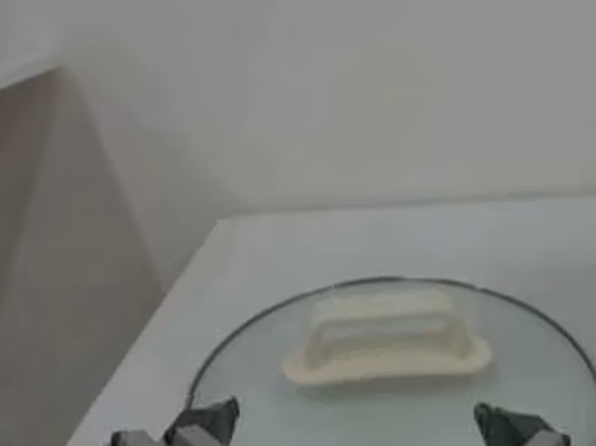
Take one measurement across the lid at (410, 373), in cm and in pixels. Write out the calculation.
Physical size ~ 29.1 cm
Edge pixels: (198, 373), (595, 373)
Apparent size = 595 - 198 = 397 px
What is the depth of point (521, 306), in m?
0.490
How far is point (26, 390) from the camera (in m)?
0.913
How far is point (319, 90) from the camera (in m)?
0.652
